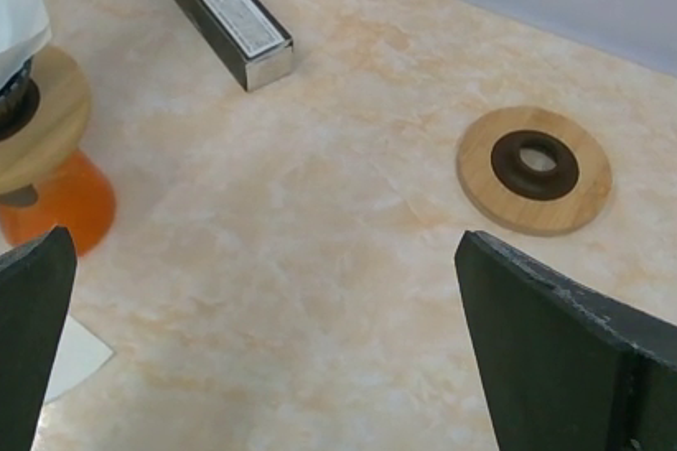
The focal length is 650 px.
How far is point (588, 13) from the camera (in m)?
0.602
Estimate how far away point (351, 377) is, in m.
0.439
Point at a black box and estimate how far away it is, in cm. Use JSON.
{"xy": [236, 23], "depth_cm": 58.3}
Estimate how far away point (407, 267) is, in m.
0.484
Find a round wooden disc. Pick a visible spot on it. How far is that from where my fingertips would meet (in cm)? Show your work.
Where the fingertips would meet: at (265, 244), depth ≈ 14.9 cm
Round wooden disc: at (547, 218), depth ≈ 49.1 cm
Forward = object depth - fingertip depth = 49.1 - 14.9 = 34.2 cm
Right of the fingertips ≈ 20.7 cm
Down from the fingertips ≈ 2.7 cm
Distance = √(forward² + right² + down²) = √(34.2² + 20.7² + 2.7²) = 40.1 cm
